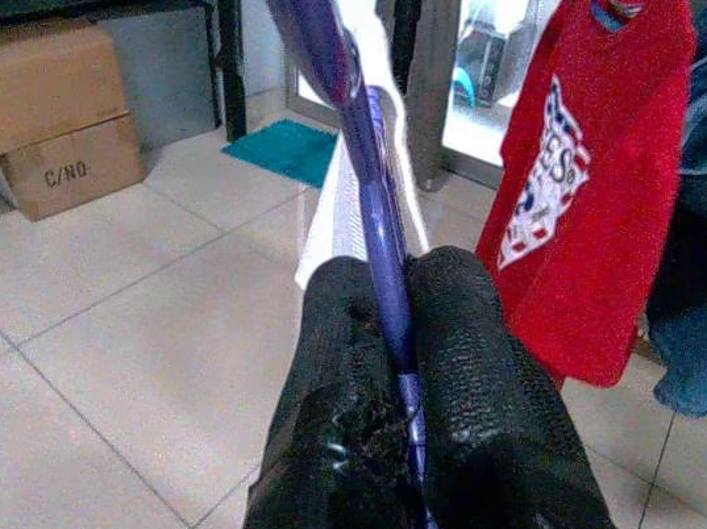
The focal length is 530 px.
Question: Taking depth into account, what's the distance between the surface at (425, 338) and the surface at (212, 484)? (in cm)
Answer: 90.6 centimetres.

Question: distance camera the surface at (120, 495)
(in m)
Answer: 0.853 metres.

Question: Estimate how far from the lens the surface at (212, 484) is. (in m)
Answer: 0.876 metres.

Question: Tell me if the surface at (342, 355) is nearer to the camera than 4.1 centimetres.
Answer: Nope.

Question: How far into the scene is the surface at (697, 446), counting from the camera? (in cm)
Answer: 96.4 centimetres.

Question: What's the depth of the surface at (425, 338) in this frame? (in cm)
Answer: 7.1 centimetres.

